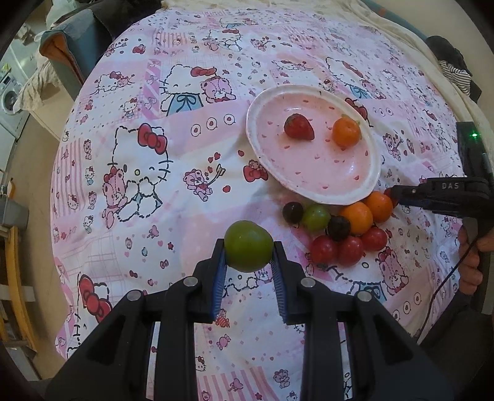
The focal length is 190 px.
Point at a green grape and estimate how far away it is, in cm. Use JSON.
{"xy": [316, 217], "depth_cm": 18.8}
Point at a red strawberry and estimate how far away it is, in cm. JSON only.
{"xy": [297, 127], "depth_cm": 22.5}
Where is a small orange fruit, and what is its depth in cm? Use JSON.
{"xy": [347, 134], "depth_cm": 23.0}
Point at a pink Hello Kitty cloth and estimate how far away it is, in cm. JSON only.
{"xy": [156, 167], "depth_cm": 20.8}
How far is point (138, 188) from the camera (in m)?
0.196
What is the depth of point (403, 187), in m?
0.186
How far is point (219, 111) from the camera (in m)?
0.233
